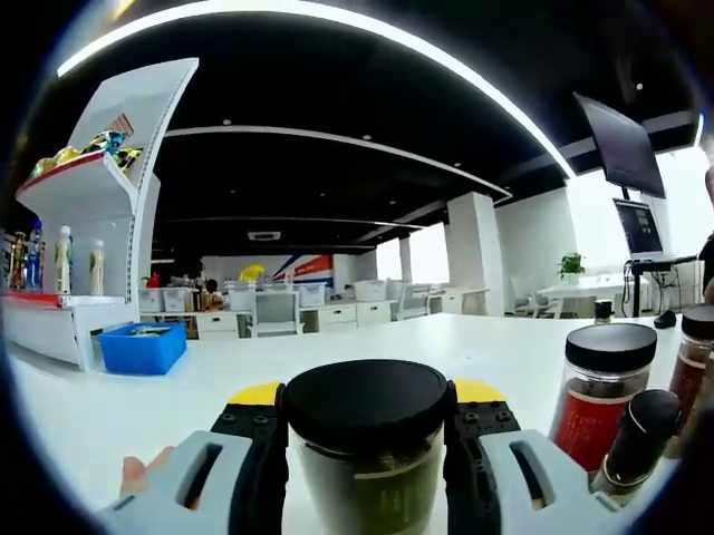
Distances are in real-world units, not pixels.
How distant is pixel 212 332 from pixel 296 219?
3.49 metres

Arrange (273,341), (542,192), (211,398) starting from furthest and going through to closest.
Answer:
(542,192)
(273,341)
(211,398)

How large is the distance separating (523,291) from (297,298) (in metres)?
3.18

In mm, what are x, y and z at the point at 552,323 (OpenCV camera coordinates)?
(609, 171, 575)

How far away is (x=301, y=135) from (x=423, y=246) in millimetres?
4145

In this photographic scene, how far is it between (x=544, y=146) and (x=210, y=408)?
374.1cm

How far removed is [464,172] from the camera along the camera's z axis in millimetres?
3394

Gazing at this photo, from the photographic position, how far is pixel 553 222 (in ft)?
11.52

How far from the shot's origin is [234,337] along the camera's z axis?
1.84 meters

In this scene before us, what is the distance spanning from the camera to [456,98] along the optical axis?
1.92 meters

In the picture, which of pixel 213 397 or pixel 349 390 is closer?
pixel 349 390

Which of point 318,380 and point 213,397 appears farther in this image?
point 213,397

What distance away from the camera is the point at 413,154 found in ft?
9.76

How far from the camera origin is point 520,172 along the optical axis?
326.2 cm

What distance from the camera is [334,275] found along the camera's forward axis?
588.1cm

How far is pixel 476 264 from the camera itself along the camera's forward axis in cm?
391.7

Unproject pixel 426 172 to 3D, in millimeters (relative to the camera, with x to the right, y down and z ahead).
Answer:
(999, -1623, 3530)
